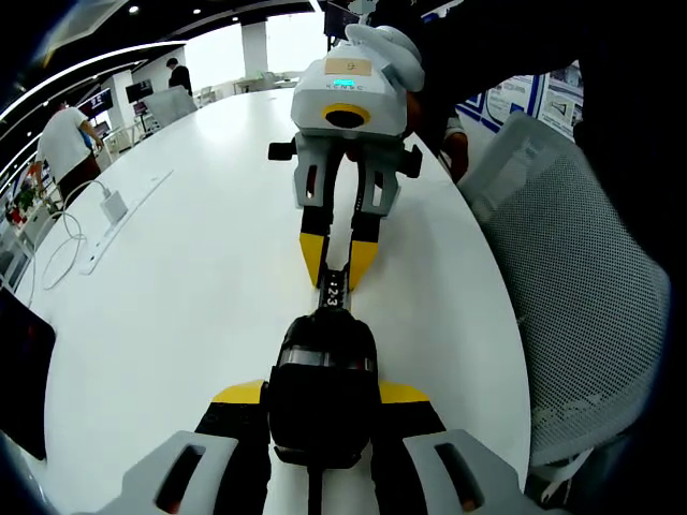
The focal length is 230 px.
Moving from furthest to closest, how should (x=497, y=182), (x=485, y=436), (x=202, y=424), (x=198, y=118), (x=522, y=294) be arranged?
(x=198, y=118) → (x=497, y=182) → (x=522, y=294) → (x=485, y=436) → (x=202, y=424)

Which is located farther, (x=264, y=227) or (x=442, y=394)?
(x=264, y=227)

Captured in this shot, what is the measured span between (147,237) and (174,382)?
0.220 metres

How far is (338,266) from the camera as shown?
221mm

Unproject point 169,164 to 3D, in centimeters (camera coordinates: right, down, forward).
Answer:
(-39.4, -26.2, 41.2)

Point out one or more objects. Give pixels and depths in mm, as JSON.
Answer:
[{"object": "blade", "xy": [332, 291], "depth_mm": 192}, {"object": "case", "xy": [321, 380], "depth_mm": 75}]

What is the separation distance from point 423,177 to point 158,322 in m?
0.429

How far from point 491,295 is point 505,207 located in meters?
0.161

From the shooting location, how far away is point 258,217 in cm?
26.7

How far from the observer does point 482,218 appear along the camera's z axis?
0.989ft

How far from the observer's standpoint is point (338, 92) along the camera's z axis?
3.41 inches

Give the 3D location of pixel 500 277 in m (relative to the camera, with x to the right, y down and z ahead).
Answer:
(0.205, 0.007, 0.218)

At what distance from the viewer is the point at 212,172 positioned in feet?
1.165

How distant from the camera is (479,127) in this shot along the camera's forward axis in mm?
1331

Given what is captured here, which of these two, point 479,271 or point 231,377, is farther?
point 479,271

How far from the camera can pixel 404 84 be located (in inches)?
3.83

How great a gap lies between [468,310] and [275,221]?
23.4 centimetres

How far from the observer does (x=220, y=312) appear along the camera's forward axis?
186mm
